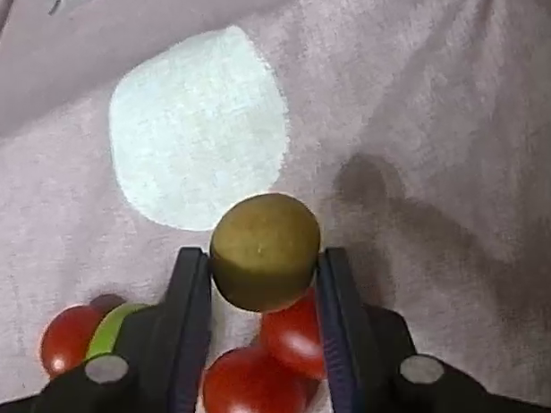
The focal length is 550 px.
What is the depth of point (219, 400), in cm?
13.6
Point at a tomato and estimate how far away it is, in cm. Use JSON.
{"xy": [252, 397], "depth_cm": 13.2}
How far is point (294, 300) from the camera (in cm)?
12.5
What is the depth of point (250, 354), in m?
0.141
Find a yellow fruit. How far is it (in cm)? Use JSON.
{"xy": [267, 240], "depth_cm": 12.2}
